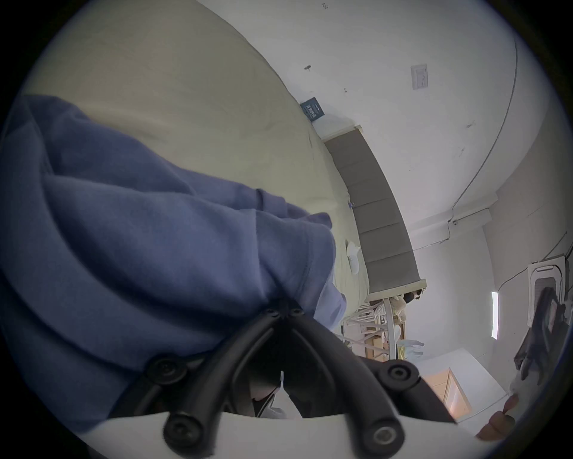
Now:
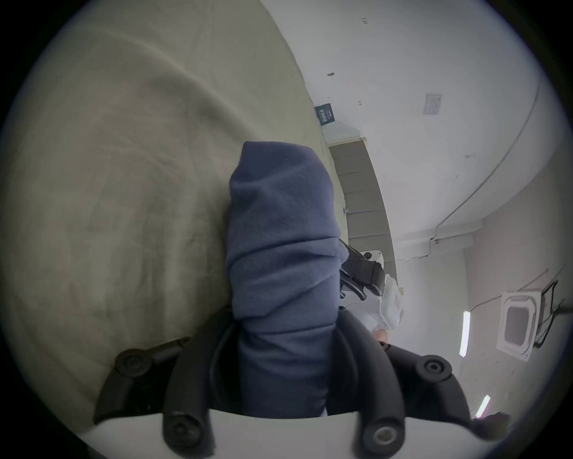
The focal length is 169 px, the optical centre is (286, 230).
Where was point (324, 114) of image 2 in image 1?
[311, 109]
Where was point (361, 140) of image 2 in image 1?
[356, 129]
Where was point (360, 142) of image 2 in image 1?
[356, 131]
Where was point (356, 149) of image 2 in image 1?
[353, 139]
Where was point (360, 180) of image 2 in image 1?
[361, 170]
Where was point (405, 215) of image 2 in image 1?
[417, 200]
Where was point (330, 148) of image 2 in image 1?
[326, 143]
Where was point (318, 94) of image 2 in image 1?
[300, 91]
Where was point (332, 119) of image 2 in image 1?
[321, 113]
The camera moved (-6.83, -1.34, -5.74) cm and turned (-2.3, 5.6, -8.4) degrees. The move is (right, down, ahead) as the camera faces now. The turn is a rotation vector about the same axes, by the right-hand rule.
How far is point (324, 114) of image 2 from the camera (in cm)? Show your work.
Match in image 1: (311, 109)
Lens distortion: too large to triangulate
Estimated depth ≈ 103.5 cm
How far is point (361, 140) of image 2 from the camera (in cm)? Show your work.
Match in image 1: (356, 129)
Lens distortion: too large to triangulate
Estimated depth ≈ 116.5 cm
